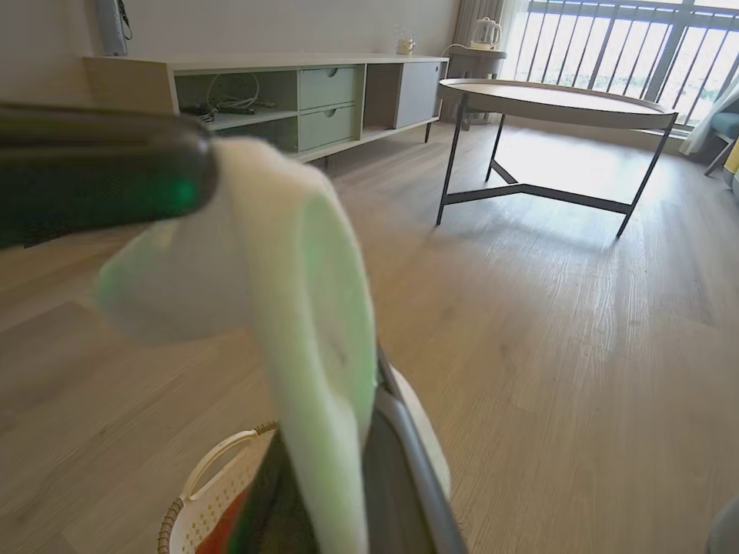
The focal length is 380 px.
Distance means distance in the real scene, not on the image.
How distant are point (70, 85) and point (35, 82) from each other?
0.095 m

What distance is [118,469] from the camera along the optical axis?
22.97 inches

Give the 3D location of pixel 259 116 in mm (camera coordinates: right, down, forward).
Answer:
(-395, -574, 1337)

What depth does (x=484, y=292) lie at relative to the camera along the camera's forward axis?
1.113 metres

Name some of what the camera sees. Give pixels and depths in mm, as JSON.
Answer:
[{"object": "low cabinet", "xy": [313, 92], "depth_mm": 1504}, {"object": "round metal-legged table", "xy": [556, 104], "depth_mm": 1138}]

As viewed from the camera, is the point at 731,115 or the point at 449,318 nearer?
the point at 449,318

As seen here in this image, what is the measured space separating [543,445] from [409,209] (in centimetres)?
109.1

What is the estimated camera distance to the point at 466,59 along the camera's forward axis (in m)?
2.968

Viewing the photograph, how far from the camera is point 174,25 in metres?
1.313

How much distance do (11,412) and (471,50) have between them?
10.768 feet

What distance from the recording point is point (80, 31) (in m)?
1.053

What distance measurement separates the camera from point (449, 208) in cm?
163.5

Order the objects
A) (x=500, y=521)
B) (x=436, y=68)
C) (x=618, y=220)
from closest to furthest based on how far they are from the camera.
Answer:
(x=500, y=521)
(x=618, y=220)
(x=436, y=68)

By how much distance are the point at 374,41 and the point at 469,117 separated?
120.7 cm

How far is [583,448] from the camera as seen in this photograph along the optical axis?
0.701 m

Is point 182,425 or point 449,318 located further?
point 449,318

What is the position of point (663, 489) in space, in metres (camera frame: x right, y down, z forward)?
(0.483, 0.350, 0.642)

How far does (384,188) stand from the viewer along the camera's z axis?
1.816m
